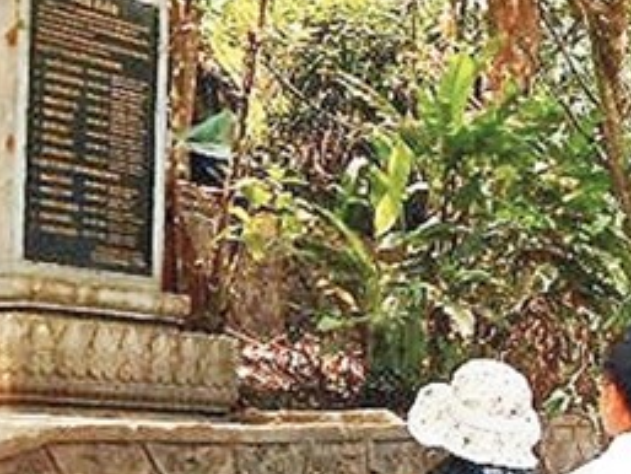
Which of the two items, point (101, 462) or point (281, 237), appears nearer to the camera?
point (101, 462)

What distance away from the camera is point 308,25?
16226mm

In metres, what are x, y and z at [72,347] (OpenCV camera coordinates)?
(-0.95, 0.43, 7.34)

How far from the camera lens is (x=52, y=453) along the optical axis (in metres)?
6.55

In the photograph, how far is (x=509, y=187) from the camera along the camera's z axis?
10.1 metres

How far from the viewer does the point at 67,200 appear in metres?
7.60

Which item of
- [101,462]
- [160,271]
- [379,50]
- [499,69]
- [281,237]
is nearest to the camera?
[101,462]

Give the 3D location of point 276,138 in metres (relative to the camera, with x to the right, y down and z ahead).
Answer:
(-0.32, -0.80, 14.87)

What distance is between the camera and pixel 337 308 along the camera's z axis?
33.3ft

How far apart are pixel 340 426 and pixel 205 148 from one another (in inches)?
161

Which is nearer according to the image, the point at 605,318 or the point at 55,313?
the point at 55,313

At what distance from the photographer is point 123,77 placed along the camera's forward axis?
789cm

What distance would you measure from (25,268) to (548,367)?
3.70 meters

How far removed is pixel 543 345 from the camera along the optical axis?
10.0m

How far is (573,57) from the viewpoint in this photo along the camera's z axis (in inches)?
536

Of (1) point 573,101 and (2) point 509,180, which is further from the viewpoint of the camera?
(1) point 573,101

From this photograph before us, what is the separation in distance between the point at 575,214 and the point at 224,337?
269cm

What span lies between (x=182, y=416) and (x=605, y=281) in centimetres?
314

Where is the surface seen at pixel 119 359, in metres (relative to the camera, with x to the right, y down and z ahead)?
(-0.79, 0.50, 7.55)

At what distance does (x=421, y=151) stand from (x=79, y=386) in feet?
10.9

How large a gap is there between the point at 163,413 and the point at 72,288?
657 millimetres

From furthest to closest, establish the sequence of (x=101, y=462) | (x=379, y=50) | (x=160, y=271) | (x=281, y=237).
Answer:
(x=379, y=50) → (x=281, y=237) → (x=160, y=271) → (x=101, y=462)

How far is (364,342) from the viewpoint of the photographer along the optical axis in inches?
396
